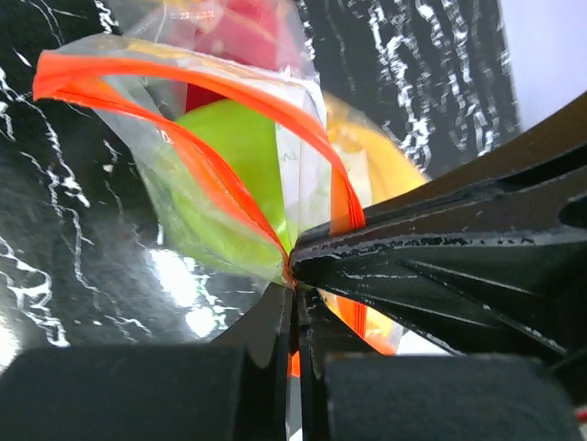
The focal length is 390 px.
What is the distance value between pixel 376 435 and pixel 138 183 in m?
0.349

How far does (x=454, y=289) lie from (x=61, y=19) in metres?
0.345

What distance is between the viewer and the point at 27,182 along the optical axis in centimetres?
30.2

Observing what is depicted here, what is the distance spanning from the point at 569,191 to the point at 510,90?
669 mm

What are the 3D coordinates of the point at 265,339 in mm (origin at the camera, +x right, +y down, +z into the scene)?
(-6, 25, 82)

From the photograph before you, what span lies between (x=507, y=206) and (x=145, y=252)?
32.2 cm

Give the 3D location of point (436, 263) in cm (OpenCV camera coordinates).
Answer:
(3.9, 1.2, 10.5)

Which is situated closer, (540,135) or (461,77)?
(540,135)

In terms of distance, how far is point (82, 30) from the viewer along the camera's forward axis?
1.027 feet

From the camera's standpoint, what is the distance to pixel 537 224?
83 mm

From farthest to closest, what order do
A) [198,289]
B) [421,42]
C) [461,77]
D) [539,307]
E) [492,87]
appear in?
[492,87] > [461,77] > [421,42] > [198,289] > [539,307]

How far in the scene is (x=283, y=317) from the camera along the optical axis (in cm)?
9.6

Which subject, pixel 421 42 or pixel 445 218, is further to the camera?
pixel 421 42

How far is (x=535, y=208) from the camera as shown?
0.085 metres

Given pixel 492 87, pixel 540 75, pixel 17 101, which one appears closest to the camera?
pixel 17 101

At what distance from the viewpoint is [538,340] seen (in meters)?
0.104

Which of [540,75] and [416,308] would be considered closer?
[416,308]

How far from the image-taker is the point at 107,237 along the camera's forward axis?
33.4cm

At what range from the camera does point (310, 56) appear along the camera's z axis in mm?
427

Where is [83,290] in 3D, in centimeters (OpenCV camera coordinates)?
(-17.7, 5.9, 32.8)

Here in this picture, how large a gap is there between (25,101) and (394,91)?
0.396m

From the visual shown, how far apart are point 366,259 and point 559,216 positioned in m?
0.048

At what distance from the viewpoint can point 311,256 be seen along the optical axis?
11.7cm
